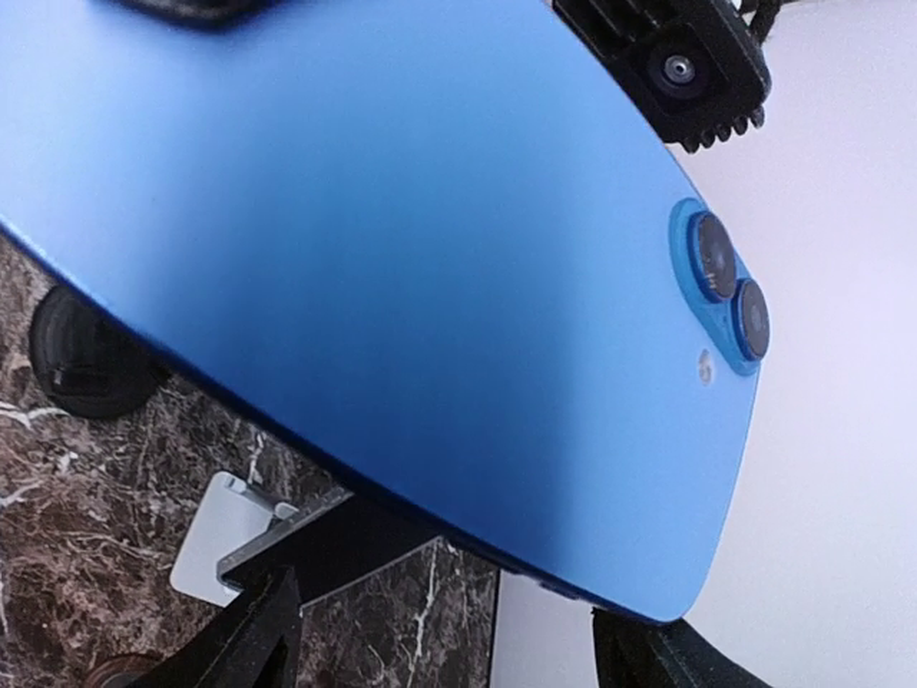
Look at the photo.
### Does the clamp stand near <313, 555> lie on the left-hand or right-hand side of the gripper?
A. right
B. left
B

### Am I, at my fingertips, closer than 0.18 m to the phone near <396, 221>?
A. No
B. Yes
B

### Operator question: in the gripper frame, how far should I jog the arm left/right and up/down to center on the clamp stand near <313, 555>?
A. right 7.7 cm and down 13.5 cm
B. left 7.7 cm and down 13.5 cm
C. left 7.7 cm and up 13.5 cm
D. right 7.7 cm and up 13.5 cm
B

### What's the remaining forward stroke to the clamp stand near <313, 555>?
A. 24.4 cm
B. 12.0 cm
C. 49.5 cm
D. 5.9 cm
B

